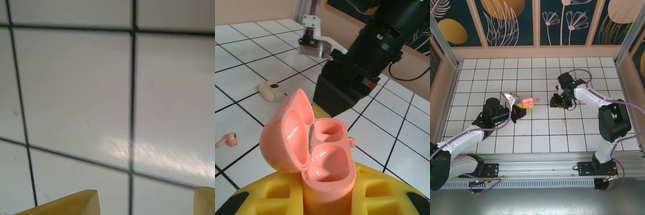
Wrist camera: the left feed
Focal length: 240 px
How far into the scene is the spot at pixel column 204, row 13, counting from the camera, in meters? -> 0.125 meters
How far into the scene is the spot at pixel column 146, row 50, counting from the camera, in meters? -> 0.147 meters
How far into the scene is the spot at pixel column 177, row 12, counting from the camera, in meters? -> 0.132 meters
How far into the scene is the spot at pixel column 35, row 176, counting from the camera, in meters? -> 0.234 meters
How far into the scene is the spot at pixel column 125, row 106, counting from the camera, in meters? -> 0.166 meters
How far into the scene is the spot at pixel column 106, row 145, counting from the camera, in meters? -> 0.184 meters
